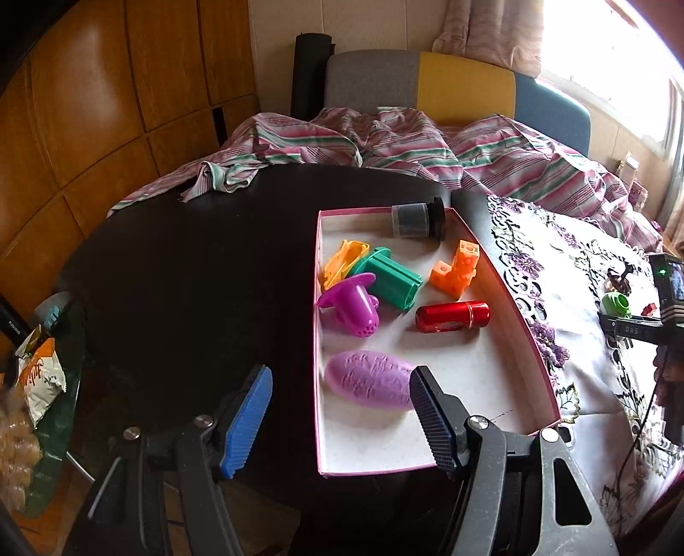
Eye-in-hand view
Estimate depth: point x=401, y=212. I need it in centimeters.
roughly 30.8 cm

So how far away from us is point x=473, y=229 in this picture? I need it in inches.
roughly 14.2 in

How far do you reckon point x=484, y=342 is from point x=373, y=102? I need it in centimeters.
roughly 100.5 cm

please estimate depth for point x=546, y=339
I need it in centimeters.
roughly 22.1 cm

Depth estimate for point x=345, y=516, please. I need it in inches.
roughly 5.6 in

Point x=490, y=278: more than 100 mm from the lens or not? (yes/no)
yes

